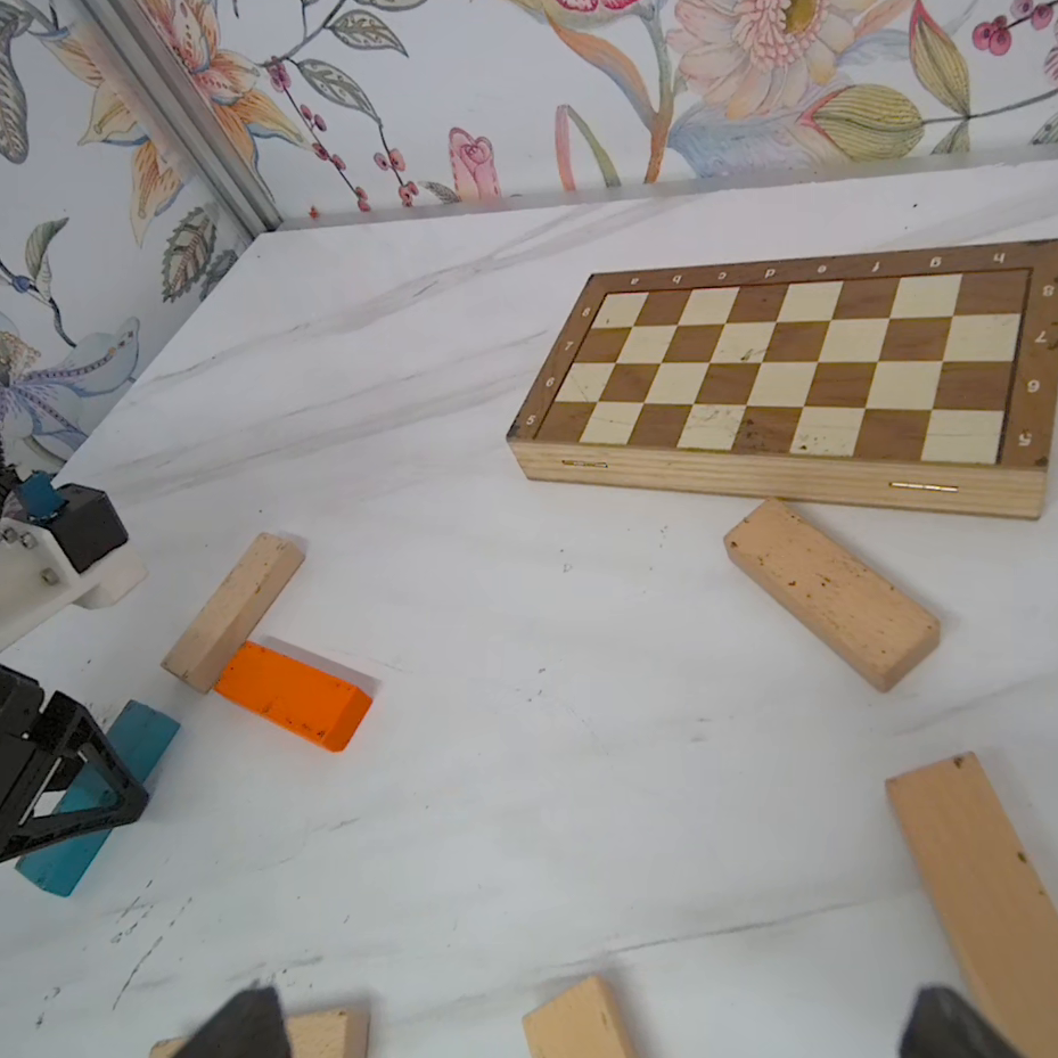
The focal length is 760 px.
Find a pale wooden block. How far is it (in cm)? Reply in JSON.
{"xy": [1034, 990], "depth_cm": 21.1}
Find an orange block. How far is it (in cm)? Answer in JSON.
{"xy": [267, 681], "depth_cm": 38.2}
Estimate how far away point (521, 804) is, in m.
0.31
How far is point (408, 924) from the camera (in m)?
0.30
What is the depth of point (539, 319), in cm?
49.3
